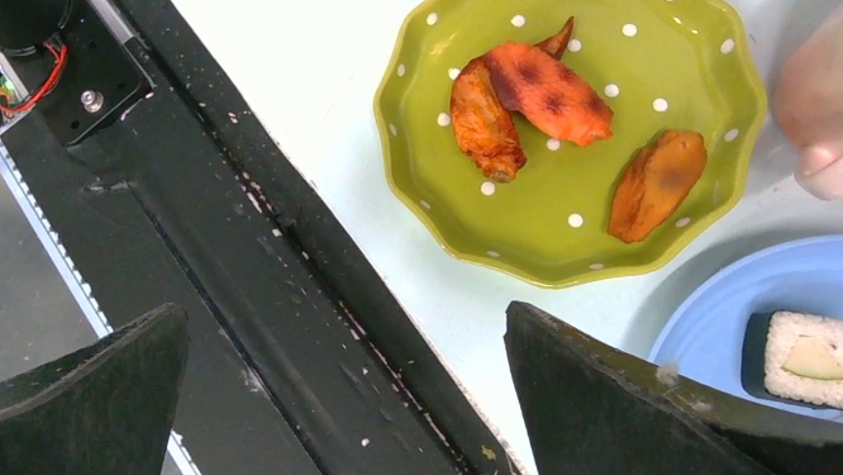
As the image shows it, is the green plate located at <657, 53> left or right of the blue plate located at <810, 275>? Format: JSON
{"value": "left"}

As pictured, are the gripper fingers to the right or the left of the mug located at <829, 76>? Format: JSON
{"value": "left"}

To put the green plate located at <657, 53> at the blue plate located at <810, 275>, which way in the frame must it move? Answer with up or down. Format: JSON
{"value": "down"}

